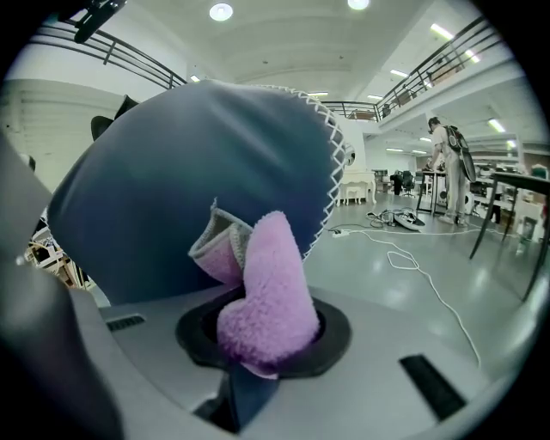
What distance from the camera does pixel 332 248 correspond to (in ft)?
3.391

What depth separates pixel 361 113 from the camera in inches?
136.31

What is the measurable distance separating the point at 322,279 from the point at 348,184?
2512mm

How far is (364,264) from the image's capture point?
0.743 meters

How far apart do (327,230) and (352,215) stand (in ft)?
2.624

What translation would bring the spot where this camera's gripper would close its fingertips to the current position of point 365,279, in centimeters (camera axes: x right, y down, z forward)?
(57.1, 30.4, 50.6)

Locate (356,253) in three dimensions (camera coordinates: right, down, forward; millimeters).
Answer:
(684, 278, 888)

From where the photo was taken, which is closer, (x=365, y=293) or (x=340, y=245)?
(x=365, y=293)

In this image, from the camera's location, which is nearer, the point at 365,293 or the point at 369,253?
the point at 365,293

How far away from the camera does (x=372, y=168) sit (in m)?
4.748

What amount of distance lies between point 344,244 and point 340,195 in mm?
1969

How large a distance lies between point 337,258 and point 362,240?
1.377 ft

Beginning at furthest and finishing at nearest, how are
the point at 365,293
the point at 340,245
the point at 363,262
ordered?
1. the point at 340,245
2. the point at 363,262
3. the point at 365,293

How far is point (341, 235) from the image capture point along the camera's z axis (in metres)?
1.235

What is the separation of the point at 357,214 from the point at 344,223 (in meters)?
0.519

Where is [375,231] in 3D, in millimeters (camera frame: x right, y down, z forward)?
(1152, 142, 1176)

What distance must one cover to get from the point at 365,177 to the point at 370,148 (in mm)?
3942

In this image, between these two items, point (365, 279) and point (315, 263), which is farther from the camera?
point (315, 263)

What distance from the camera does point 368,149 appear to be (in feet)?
14.837

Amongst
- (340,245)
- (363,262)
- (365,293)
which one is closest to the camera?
(365,293)

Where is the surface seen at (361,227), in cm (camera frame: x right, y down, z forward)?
(109.7, 10.4, 135.0)

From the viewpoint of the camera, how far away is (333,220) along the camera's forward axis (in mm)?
1751

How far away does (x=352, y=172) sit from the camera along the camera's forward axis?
2.410m

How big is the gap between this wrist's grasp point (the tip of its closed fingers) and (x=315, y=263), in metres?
0.895

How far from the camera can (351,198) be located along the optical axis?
265.3 centimetres
